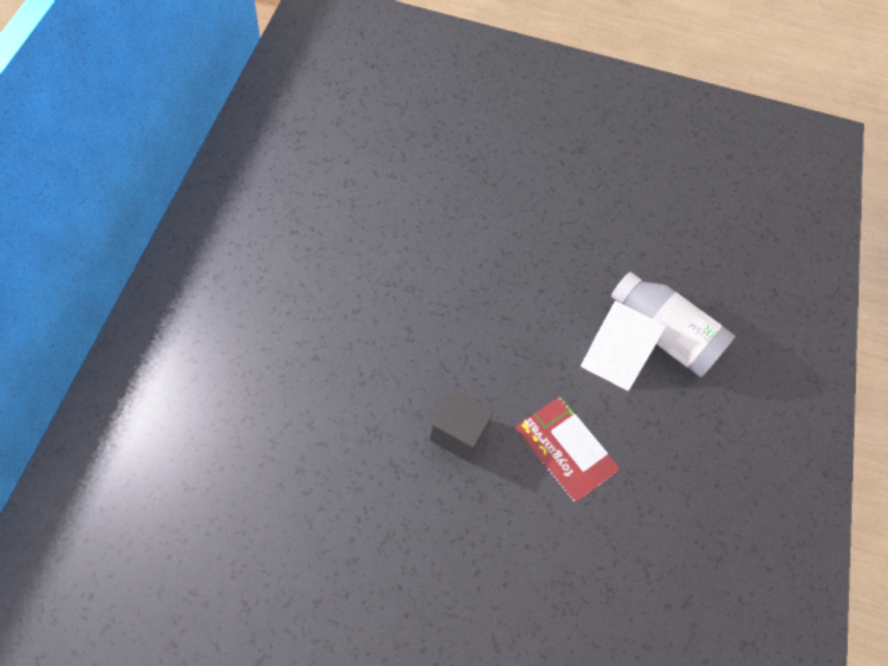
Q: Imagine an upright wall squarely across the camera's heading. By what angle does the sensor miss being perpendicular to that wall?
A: 28 deg
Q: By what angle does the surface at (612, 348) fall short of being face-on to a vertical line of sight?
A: 58 deg
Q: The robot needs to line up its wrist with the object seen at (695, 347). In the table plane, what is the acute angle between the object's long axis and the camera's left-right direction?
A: 41 deg
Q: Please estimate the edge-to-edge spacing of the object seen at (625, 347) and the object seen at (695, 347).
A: 9 mm
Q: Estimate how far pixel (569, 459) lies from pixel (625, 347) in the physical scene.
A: 117 mm
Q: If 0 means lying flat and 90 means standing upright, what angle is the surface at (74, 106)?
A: 90 deg
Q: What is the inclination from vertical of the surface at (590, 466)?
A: 90 deg
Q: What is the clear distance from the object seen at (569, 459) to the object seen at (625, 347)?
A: 40 mm
